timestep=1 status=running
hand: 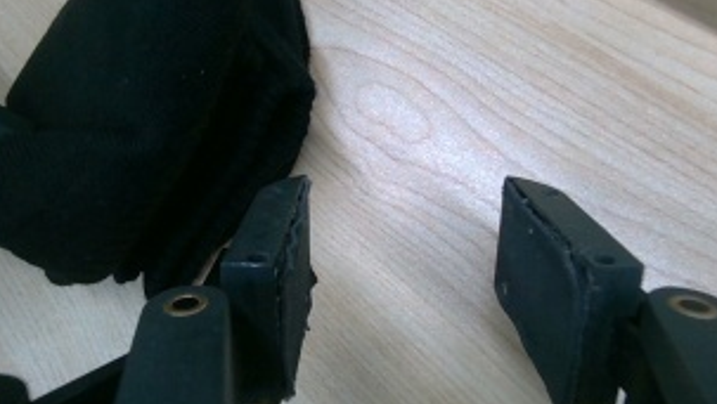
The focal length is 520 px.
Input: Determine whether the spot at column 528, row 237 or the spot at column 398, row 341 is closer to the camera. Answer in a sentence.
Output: That would be the spot at column 528, row 237.
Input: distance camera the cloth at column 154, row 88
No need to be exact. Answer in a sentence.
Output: The camera is 0.11 m from the cloth at column 154, row 88.
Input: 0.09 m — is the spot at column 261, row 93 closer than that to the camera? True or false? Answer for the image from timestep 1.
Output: false
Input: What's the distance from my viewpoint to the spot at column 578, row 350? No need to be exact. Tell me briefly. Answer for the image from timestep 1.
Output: 0.07 m or so.
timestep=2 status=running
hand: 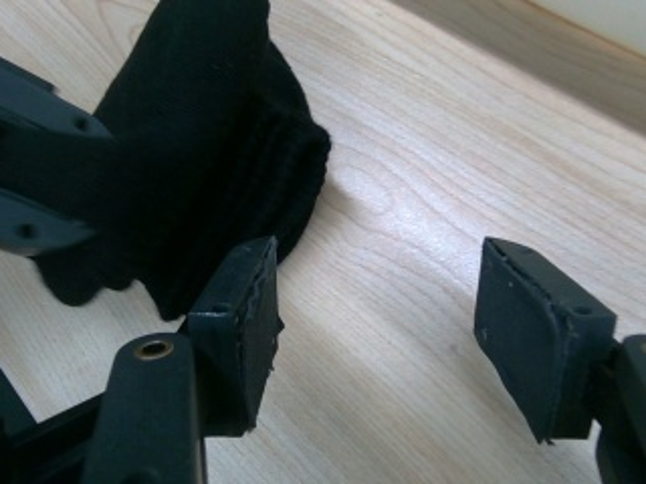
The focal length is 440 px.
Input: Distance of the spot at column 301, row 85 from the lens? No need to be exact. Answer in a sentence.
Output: Its depth is about 0.16 m.
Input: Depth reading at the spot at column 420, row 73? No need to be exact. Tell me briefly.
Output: Maybe 0.16 m.
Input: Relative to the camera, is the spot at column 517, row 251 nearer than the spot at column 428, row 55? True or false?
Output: true
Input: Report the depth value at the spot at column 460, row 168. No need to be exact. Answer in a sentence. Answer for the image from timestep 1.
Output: I'd estimate 0.13 m.
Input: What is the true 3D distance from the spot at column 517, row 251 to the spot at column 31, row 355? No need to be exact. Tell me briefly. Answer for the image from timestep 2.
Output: Estimated: 0.16 m.
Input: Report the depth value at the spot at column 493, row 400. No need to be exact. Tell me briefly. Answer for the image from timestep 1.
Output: Close to 0.12 m.
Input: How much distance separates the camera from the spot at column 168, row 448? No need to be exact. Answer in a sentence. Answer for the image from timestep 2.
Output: It's 0.05 m away.
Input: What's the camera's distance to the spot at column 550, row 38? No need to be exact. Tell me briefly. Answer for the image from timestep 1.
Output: Approximately 0.14 m.
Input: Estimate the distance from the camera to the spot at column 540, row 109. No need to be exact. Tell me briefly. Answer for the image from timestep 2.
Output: Depth: 0.14 m.
